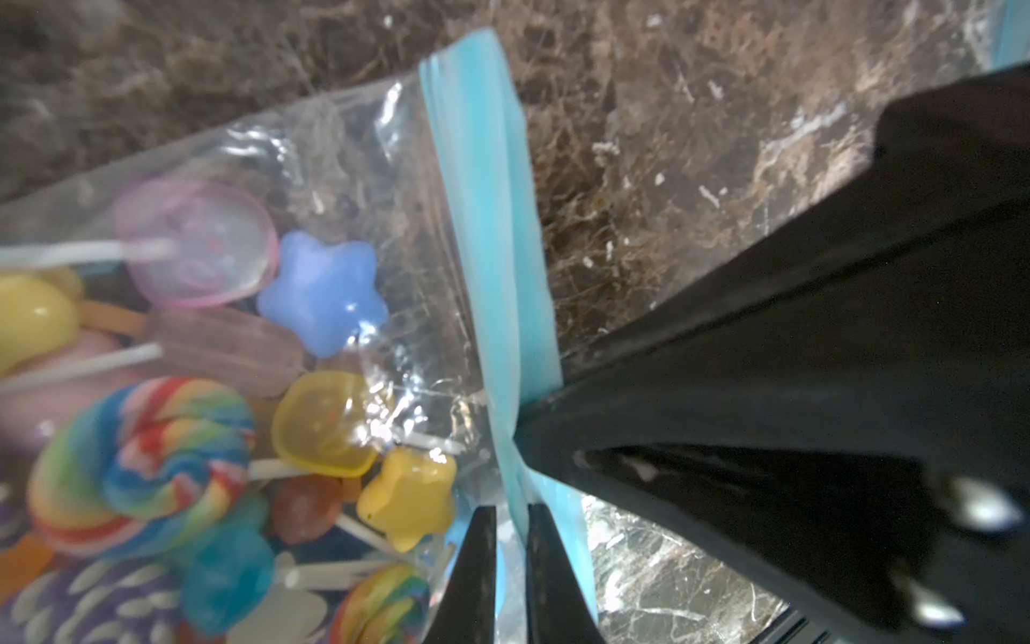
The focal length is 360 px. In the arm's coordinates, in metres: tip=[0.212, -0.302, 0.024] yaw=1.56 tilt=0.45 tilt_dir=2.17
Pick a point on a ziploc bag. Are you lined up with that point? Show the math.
Ziploc bag: at (237, 492)
Going straight down, the gripper lands at: (504, 515)
Error right in the picture ≈ -0.055 m
Error up in the picture ≈ 0.026 m
Picture right, in the arm's axes = (cos(yaw), sin(yaw)) = (cos(1.56), sin(1.56)) = (0.011, 1.000)
Picture up, in the arm's axes = (-sin(yaw), cos(yaw)) = (-1.000, 0.011)
Move = error right · picture right + error up · picture up = -0.055 · (0.011, 1.000) + 0.026 · (-1.000, 0.011) = (-0.027, -0.055) m
New position = tip + move = (0.212, -0.302) + (-0.027, -0.055) = (0.185, -0.357) m
Length of the move = √((-0.027)² + (-0.055)²) = 0.061 m
Lined up (within 0.02 m)? 0.061 ≥ 0.02, so no
